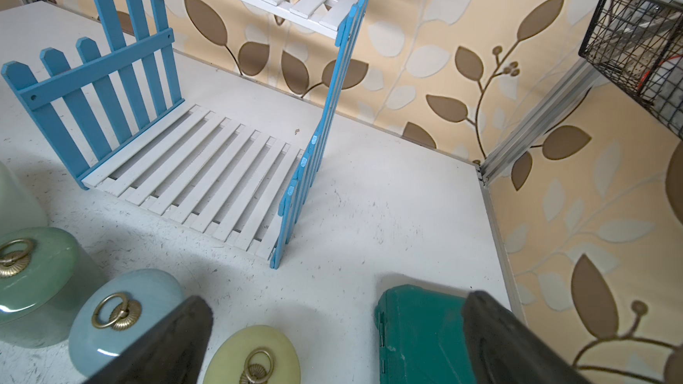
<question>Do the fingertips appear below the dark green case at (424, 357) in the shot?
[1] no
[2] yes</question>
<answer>[1] no</answer>
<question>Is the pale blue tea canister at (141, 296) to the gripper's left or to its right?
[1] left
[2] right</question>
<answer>[1] left</answer>
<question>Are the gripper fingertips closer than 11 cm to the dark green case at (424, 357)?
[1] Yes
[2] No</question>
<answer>[2] No</answer>
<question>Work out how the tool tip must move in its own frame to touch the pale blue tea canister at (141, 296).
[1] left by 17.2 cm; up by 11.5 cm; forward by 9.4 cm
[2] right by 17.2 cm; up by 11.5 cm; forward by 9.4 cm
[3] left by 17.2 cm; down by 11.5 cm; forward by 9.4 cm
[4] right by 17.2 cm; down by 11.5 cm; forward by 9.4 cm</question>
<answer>[3] left by 17.2 cm; down by 11.5 cm; forward by 9.4 cm</answer>
